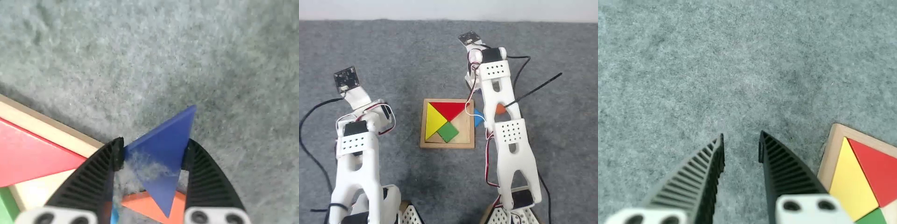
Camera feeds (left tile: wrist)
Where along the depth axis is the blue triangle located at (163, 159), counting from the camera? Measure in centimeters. 12.4 centimeters
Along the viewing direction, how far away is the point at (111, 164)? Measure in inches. 4.2 inches
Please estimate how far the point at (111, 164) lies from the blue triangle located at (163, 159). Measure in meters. 0.032 meters
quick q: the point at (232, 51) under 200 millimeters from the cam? yes
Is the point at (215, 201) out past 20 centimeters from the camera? no
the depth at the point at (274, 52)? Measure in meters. 0.128 meters
